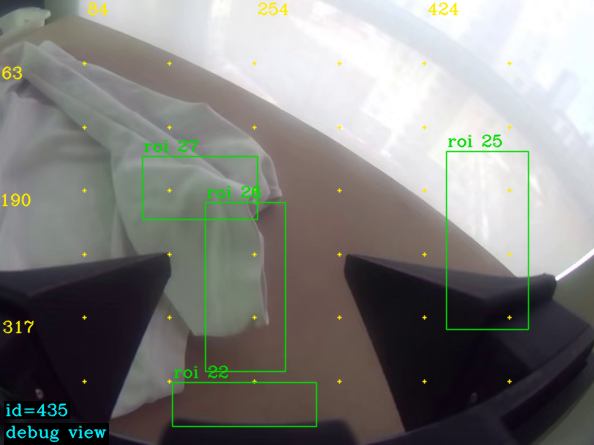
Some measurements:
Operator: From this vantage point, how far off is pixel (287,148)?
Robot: 14.0 inches.
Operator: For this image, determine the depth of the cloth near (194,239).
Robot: 8.2 inches.
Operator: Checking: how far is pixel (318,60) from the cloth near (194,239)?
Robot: 19.8 inches.
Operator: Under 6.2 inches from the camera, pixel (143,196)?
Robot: No.
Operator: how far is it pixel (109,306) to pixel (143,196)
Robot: 6.6 inches.
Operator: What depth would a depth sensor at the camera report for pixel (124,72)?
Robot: 13.5 inches.
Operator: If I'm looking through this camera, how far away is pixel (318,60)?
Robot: 21.1 inches.
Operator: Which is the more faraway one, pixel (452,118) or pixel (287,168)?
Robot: Pixel (452,118).
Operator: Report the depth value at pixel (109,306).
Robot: 2.4 inches.
